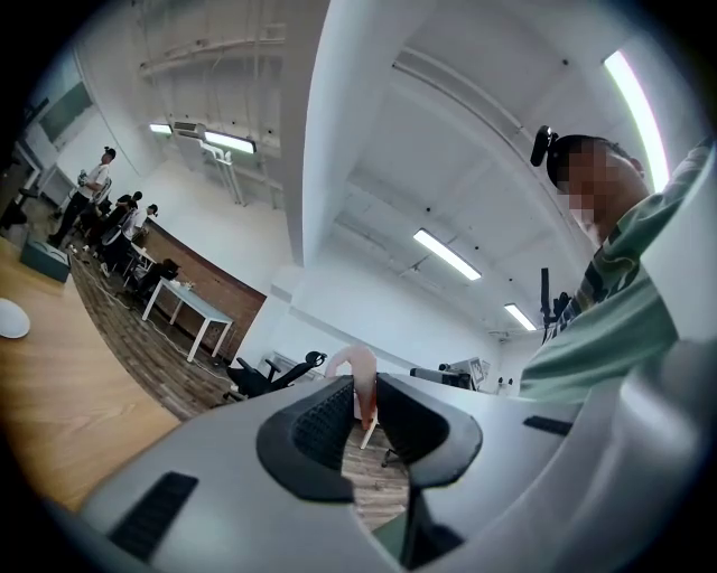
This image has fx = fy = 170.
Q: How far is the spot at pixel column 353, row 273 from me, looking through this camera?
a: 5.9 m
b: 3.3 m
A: b
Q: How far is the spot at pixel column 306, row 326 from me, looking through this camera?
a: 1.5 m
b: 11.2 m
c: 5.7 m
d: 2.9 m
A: d
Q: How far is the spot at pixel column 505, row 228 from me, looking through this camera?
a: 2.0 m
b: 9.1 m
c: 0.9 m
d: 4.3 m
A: a
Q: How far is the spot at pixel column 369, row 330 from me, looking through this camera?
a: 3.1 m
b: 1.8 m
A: a
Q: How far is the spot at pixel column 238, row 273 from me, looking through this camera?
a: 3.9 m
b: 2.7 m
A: b
